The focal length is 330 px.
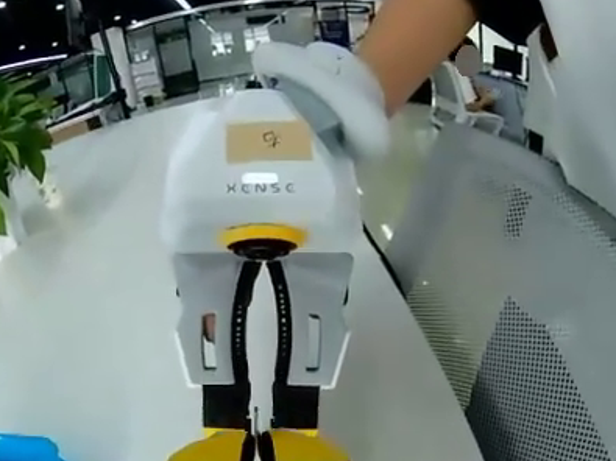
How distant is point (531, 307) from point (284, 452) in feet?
0.709

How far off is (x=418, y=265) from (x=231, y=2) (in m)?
5.873

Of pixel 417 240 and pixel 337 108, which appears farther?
pixel 417 240

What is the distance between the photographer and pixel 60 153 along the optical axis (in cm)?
110.4

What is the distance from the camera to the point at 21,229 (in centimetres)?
45.4

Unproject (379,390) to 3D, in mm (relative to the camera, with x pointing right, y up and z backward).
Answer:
(56, -113, -217)

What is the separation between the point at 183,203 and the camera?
90 mm

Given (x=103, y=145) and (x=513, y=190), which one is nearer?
(x=513, y=190)

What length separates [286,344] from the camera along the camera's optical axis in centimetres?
14.3

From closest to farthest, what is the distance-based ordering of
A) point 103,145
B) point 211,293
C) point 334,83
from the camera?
point 334,83, point 211,293, point 103,145

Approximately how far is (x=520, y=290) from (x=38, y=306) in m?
0.507

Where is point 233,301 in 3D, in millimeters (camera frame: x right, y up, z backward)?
(-34, -32, -144)

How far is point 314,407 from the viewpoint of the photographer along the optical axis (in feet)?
0.445

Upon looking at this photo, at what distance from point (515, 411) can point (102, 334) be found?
37.2 centimetres

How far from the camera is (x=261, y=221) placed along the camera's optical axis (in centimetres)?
9.3

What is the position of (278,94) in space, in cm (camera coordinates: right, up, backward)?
(-0.8, 4.5, -10.1)

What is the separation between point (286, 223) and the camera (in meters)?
0.095

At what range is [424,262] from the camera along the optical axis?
0.304m

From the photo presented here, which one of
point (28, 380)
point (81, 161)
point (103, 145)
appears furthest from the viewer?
point (103, 145)

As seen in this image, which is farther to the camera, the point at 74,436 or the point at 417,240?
the point at 417,240

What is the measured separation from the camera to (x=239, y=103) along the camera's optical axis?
9.8 cm

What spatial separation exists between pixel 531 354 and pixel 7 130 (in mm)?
679

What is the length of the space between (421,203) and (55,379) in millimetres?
394
